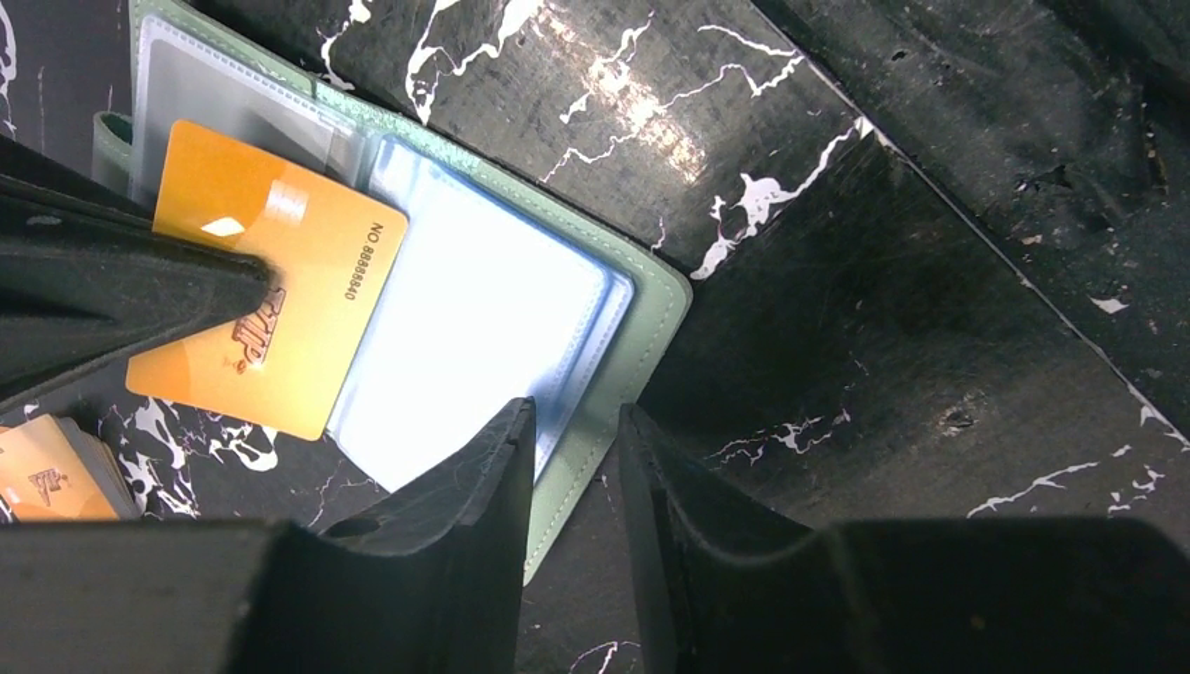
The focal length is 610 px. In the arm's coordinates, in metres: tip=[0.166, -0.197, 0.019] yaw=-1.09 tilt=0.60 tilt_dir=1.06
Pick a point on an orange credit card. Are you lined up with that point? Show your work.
Orange credit card: pixel (258, 371)
Spot straight below the gripper: (577, 410)
Gap right in the image: about -0.091 m
Gap up in the image: about 0.001 m
Image right, in the arm's axes = (cos(yaw), sin(yaw)) = (cos(-1.09), sin(-1.09)) = (0.462, -0.887)
Image up, in the arm's axes = (-sin(yaw), cos(yaw)) = (0.887, 0.462)
Move = gap right * image right + gap up * image up = -0.091 * (0.462, -0.887) + 0.001 * (0.887, 0.462) = (-0.041, 0.081) m
New position = tip + move = (0.166, -0.197) + (-0.041, 0.081) = (0.125, -0.116) m
Distance to move = sqrt((-0.041)^2 + 0.081^2) = 0.091 m
Lined up (within 0.02 m)? 0.091 >= 0.02, so no
